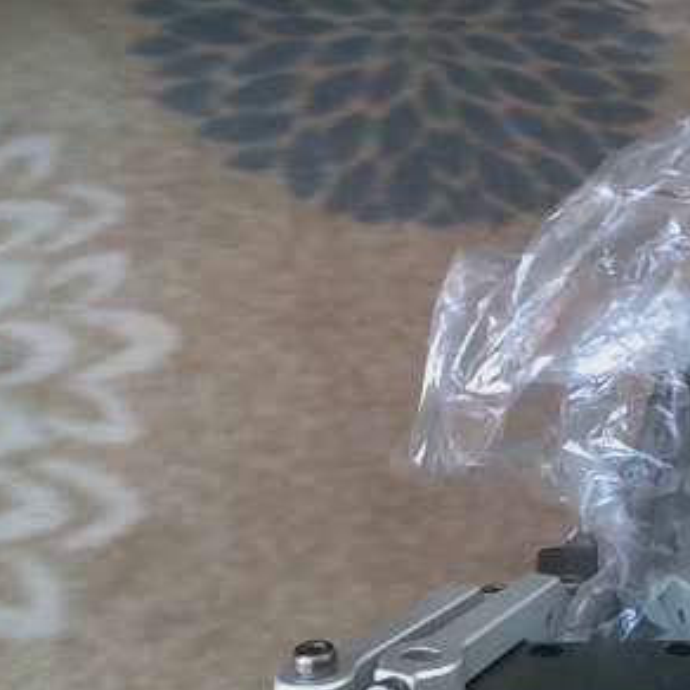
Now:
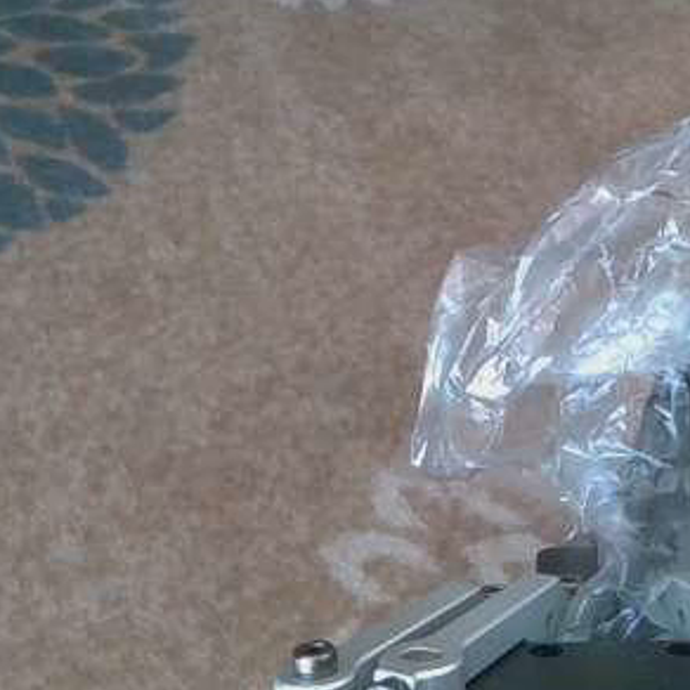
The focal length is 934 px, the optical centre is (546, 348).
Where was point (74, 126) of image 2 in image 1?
[568, 135]
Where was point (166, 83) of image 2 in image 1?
[641, 114]
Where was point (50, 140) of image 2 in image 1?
[550, 143]
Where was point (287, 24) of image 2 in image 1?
out of view
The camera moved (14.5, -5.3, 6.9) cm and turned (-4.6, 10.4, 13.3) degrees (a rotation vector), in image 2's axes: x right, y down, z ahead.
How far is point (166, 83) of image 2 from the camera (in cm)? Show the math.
In image 1: (641, 114)
Lens distortion: small
With the camera's turn undone = (641, 114) rotated by (4.6, -10.4, -13.3) degrees = (406, 36)
Parallax in x = 406 - 166 = 240 px
Pixels from centre = 406 - 546 = -140 px
Depth = (focal length * move right - pixels from centre * move ahead) / parallax = (934 * 14.5 - (-140) * 6.9) / 240 = (13543 - (-966)) / 240 = 14509 / 240 = 60.5 cm
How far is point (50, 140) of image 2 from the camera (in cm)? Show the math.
In image 1: (550, 143)
Lens distortion: small
With the camera's turn undone = (550, 143) rotated by (4.6, -10.4, -13.3) degrees = (320, 83)
Parallax in x = 320 - 50 = 270 px
Pixels from centre = 320 - 546 = -226 px
Depth = (focal length * move right - pixels from centre * move ahead) / parallax = (934 * 14.5 - (-226) * 6.9) / 270 = (13543 - (-1559.4)) / 270 = 15102.4 / 270 = 55.9 cm
